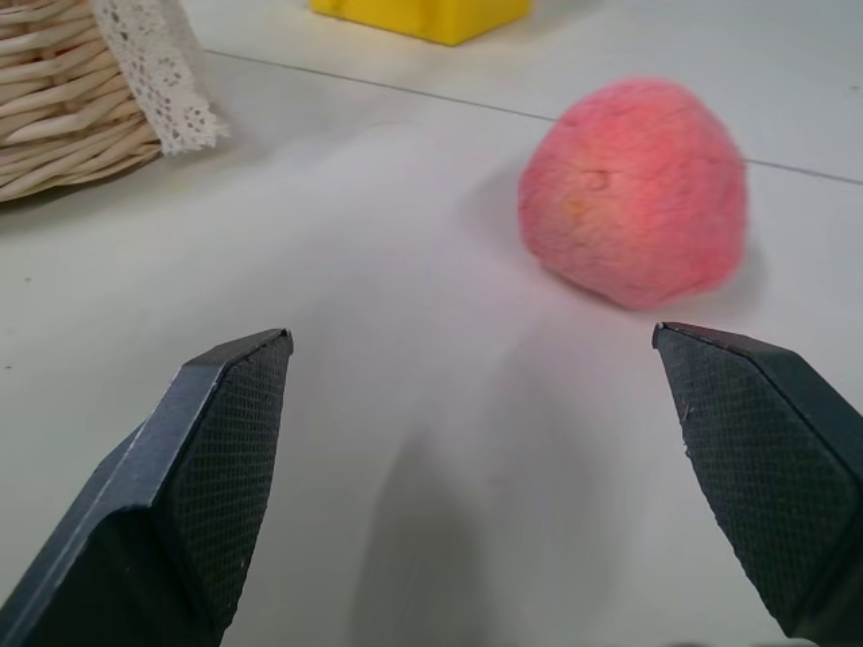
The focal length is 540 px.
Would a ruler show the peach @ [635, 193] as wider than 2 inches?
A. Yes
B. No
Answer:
A. Yes
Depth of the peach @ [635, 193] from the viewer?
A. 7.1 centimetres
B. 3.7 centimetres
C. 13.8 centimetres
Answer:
C. 13.8 centimetres
